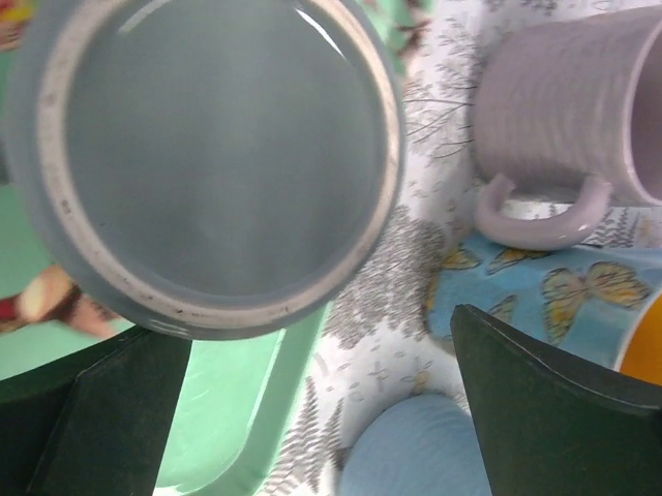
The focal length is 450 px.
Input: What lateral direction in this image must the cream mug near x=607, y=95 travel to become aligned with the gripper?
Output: left
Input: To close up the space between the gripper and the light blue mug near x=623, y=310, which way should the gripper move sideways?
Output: right
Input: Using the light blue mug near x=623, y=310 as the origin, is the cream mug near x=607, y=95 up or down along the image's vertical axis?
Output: up
